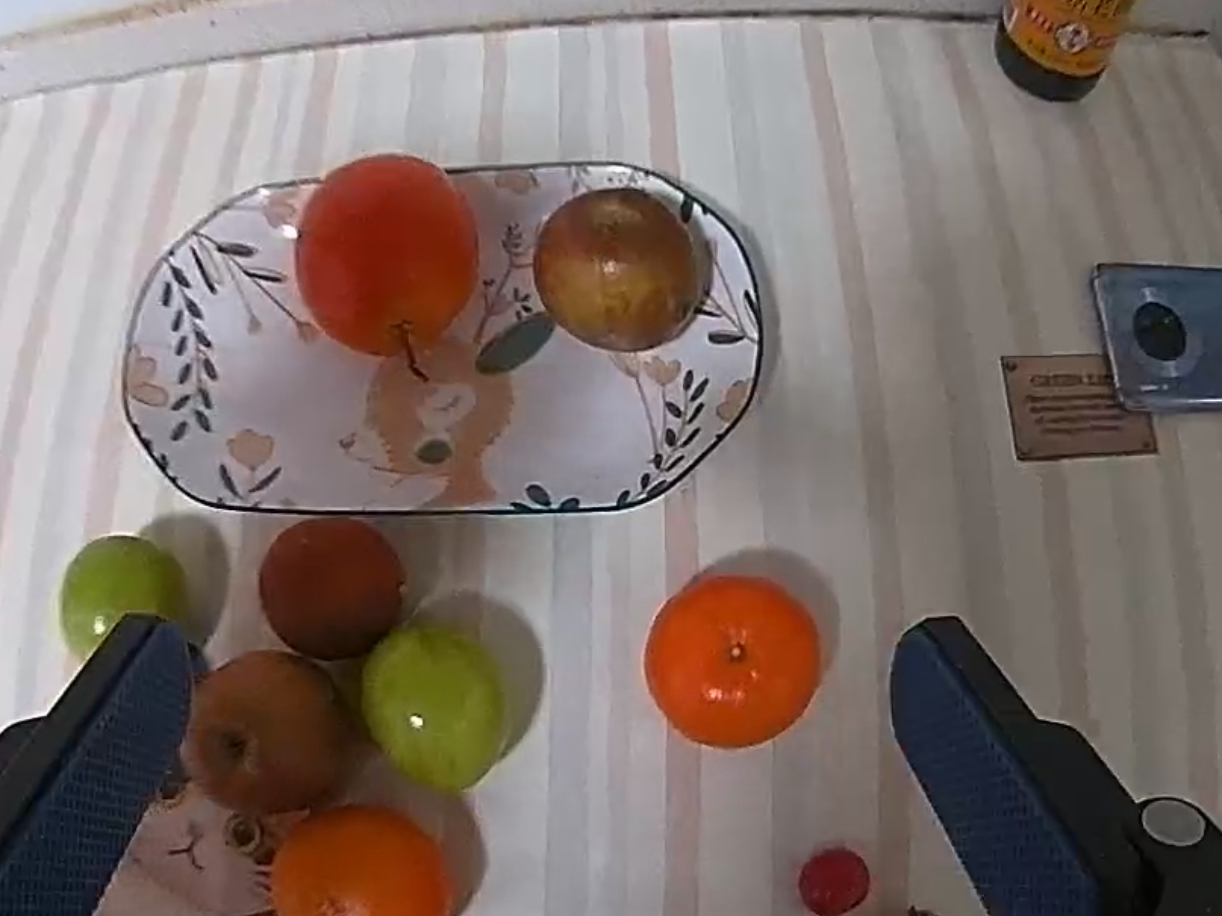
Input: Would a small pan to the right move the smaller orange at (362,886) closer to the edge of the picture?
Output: yes
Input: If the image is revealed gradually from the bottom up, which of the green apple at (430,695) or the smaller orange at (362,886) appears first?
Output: the smaller orange
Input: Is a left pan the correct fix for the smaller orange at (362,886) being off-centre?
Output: yes
